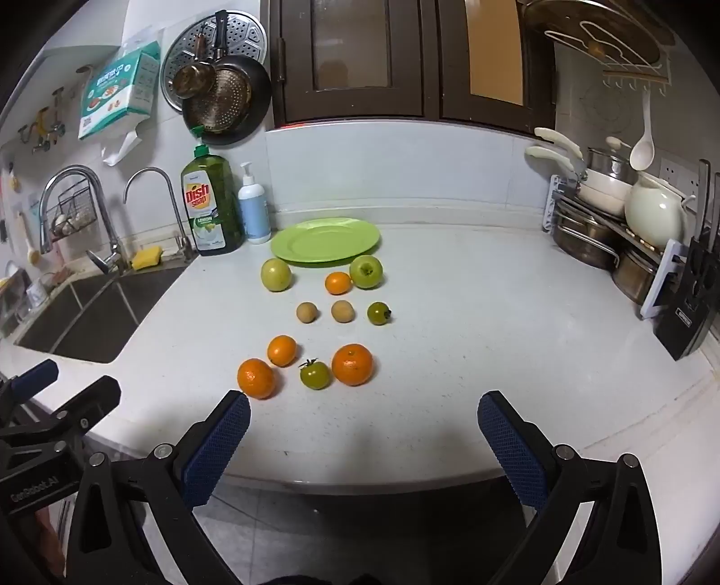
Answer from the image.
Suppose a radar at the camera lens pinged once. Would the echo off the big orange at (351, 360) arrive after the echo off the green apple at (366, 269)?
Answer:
No.
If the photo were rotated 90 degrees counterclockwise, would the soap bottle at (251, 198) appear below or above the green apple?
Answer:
Below.
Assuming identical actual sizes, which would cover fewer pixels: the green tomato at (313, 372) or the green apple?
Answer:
The green apple.
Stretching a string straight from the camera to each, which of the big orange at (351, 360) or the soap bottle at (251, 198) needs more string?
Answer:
The soap bottle.
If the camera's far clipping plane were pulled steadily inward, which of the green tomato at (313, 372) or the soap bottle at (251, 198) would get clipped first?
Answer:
The soap bottle.
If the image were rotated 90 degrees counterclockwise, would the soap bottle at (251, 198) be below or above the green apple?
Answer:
Below.
